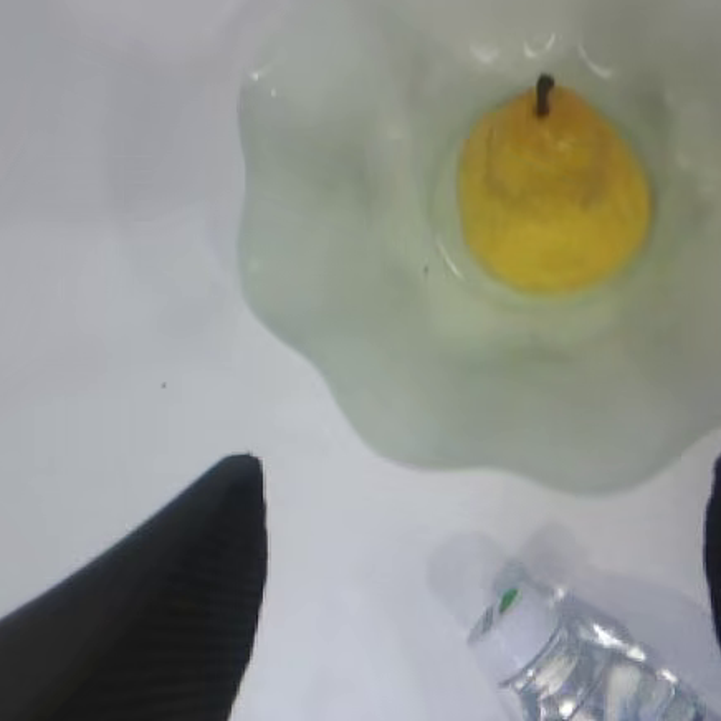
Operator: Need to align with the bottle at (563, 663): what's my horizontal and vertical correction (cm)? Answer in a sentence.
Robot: The end effector points straight at the bottle at (563, 663) after shifting 3.3 cm right and 17.2 cm down.
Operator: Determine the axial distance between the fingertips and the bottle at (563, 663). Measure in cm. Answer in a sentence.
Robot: The along-axis distance from the fingertips to the bottle at (563, 663) works out to 14.3 cm.
